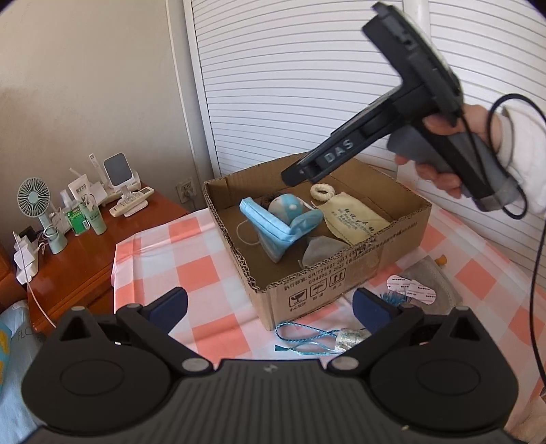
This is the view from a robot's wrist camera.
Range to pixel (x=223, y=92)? roughly 777 millimeters
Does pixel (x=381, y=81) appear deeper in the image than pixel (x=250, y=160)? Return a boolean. false
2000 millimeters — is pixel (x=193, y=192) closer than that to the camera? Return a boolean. true
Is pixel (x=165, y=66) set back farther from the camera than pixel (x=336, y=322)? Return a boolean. true
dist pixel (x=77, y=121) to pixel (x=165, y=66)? roughly 372 millimeters
